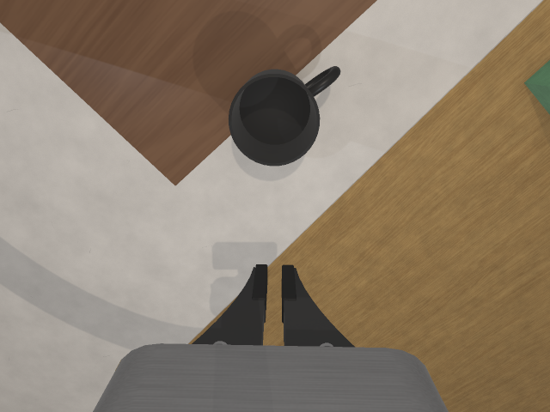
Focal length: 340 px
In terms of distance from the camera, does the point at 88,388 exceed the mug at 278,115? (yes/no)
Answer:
Yes.
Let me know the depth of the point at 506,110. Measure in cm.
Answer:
124.2 cm.
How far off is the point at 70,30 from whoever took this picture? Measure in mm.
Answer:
373 mm.
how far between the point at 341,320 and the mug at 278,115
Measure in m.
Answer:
1.461 m.
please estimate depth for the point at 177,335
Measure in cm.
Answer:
55.9 cm.
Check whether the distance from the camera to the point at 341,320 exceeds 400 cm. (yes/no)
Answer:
No.
